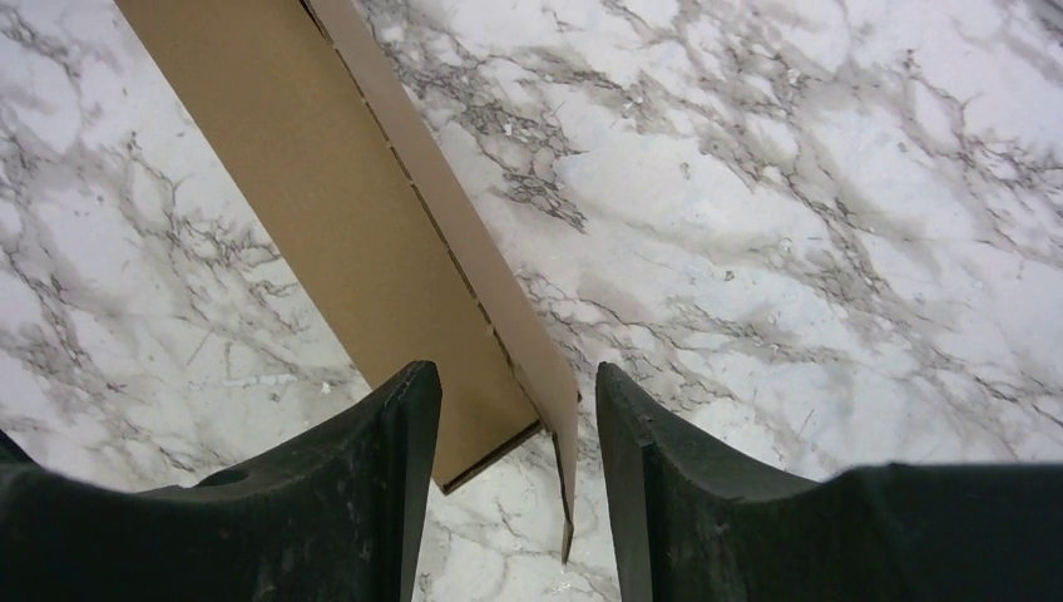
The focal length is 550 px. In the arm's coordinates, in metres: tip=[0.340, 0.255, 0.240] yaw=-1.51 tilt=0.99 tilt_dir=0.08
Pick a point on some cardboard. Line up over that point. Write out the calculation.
Cardboard: at (275, 68)
Going straight down, the gripper lands at: (524, 371)
Error right in the picture ≈ -0.092 m
Error up in the picture ≈ 0.113 m
Picture right, in the arm's axes = (cos(yaw), sin(yaw)) = (cos(-1.51), sin(-1.51)) = (0.061, -0.998)
Picture up, in the arm's axes = (-sin(yaw), cos(yaw)) = (0.998, 0.061)
Move = error right × picture right + error up × picture up = -0.092 × (0.061, -0.998) + 0.113 × (0.998, 0.061) = (0.107, 0.099) m
Target = tip + move = (0.340, 0.255) + (0.107, 0.099) = (0.447, 0.354) m
Length of the move = √(0.107² + 0.099²) = 0.146 m
Lined up already (within 0.02 m)? 0.146 ≥ 0.02, so no
